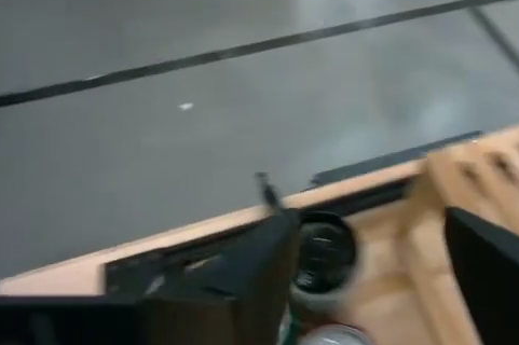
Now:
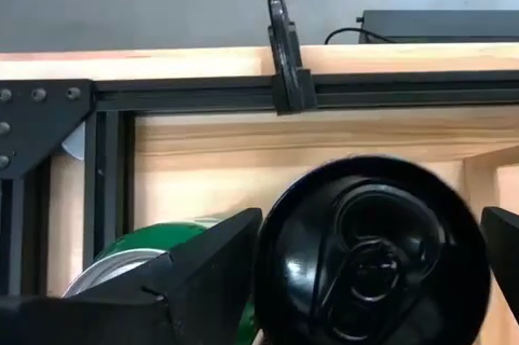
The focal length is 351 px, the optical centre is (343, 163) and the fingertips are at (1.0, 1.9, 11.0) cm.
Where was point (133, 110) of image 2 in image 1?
[188, 259]
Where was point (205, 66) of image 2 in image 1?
[227, 223]
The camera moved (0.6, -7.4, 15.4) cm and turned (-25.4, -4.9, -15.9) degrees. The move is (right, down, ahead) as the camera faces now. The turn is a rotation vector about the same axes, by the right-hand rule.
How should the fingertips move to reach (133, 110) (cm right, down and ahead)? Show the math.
Match in image 1: (188, 259)
Lens distortion: small
Without the rotation = (188, 259) rotated by (25.4, 4.9, 15.9) degrees = (224, 61)
Parallax in x = 224 - 133 = 91 px
Pixels from centre = 224 - 343 = -119 px
Depth = (focal length * move right - pixels from centre * move ahead) / parallax = (351 * 0.6 - (-119) * 15.4) / 91 = (210.6 - (-1832.6)) / 91 = 2043.2 / 91 = 22.5 cm
Right of the camera = (x - centre x) * depth / focal length = (133 - 343) * 22.5 / 351 = -13.5 cm
Down from the camera = (y - centre y) * depth / focal length = (110 - 163) * 22.5 / 351 = -3.4 cm
Offset = (right, down, depth) - fingertips = (-13.5, -3.4, 22.5) - (1.0, 1.9, 11.0) = (-14.5, -5.3, 11.5) cm
If I closed now, would that point be between the fingertips? no
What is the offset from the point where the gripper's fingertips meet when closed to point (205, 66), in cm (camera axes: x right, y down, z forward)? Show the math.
Match in image 1: (227, 223)
Lens distortion: small
Without the rotation = (227, 223) rotated by (25.4, 4.9, 15.9) degrees = (265, 35)
Parallax in x = 265 - 205 = 60 px
Pixels from centre = 265 - 343 = -78 px
Depth = (focal length * move right - pixels from centre * move ahead) / parallax = (351 * 0.6 - (-78) * 15.4) / 60 = (210.6 - (-1201.2)) / 60 = 1411.8 / 60 = 23.5 cm
Right of the camera = (x - centre x) * depth / focal length = (205 - 343) * 23.5 / 351 = -9.2 cm
Down from the camera = (y - centre y) * depth / focal length = (66 - 163) * 23.5 / 351 = -6.5 cm
Offset = (right, down, depth) - fingertips = (-9.2, -6.5, 23.5) - (1.0, 1.9, 11.0) = (-10.2, -8.4, 12.5) cm
If I closed now, would that point be between the fingertips? no
